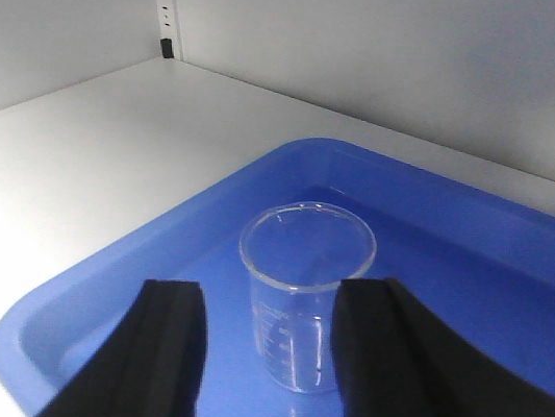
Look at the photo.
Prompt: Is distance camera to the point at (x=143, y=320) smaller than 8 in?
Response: Yes

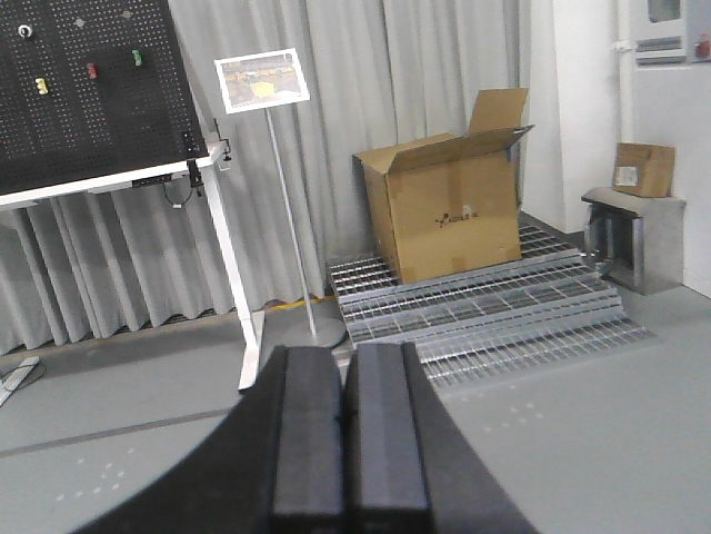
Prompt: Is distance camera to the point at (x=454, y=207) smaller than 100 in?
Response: Yes

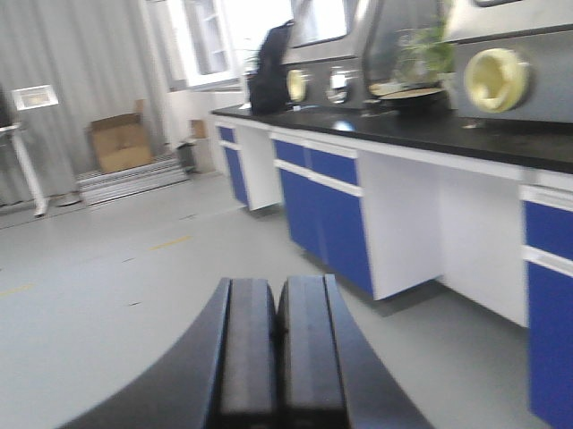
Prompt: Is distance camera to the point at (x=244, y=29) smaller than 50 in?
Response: No

